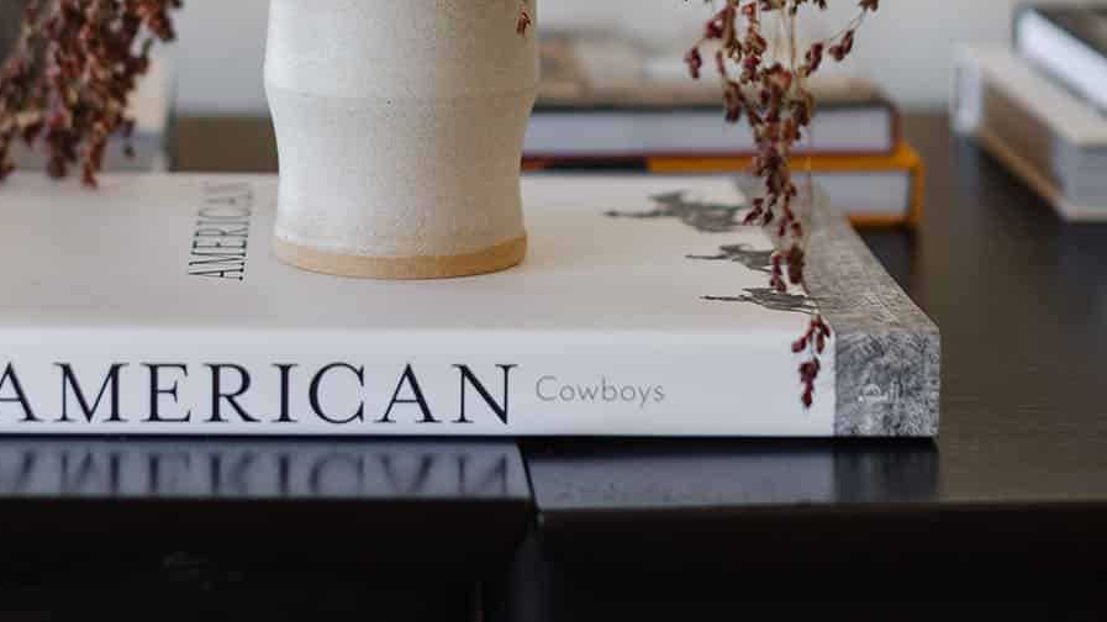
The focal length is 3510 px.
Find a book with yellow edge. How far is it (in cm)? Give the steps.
Pixel: (834, 169)
Endpoints: (523, 159), (918, 186)
Apparent size = sqrt((918 - 523)^2 + (186 - 159)^2) = 396 px
Physical size: about 14.8 cm
Distance from the camera = focal length * physical size / apparent size = 3510 * 14.8 / 396 = 131.2 cm
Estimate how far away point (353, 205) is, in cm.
108.6
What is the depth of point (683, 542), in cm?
99.4
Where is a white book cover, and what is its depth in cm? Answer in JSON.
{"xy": [388, 351], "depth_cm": 103.4}
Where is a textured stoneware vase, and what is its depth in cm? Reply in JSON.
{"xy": [401, 87], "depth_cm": 107.2}
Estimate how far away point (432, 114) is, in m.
1.07
